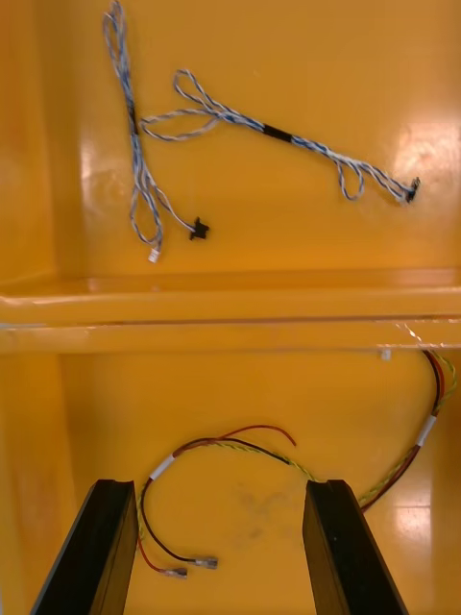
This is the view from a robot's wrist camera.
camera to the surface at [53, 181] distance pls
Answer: about 24.9 centimetres
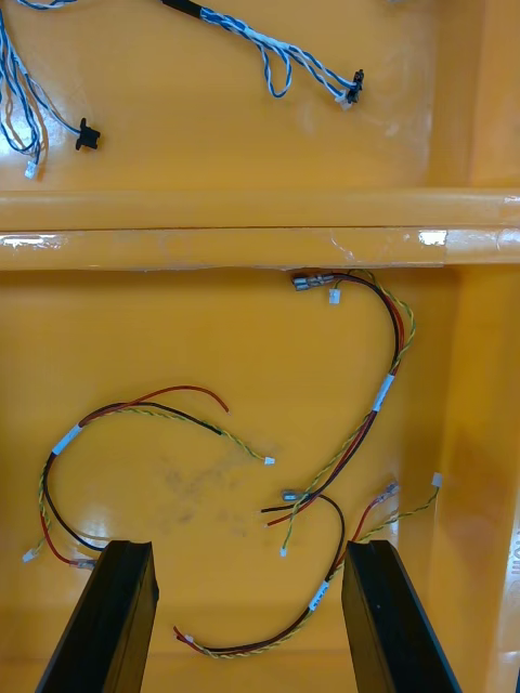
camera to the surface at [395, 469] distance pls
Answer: about 27.0 centimetres
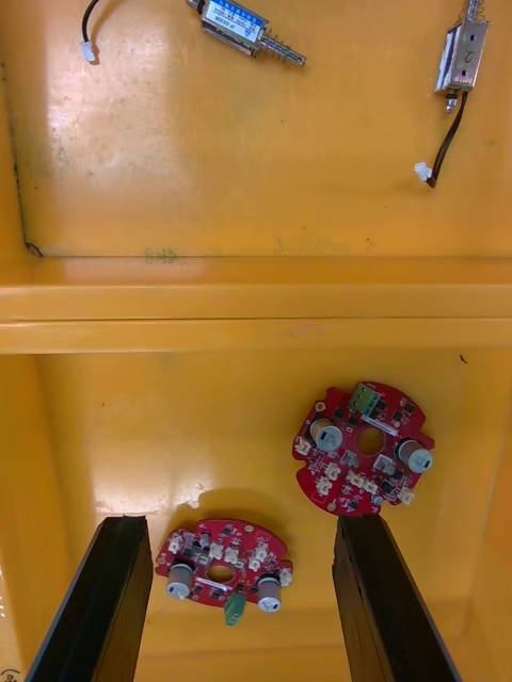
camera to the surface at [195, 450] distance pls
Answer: about 27.2 centimetres
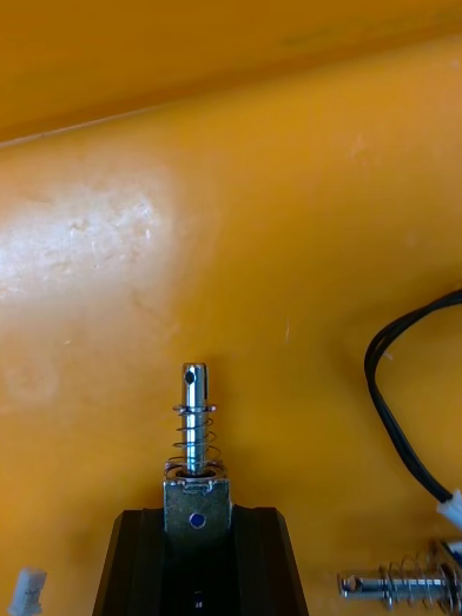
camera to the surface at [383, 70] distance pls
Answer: about 10.7 centimetres
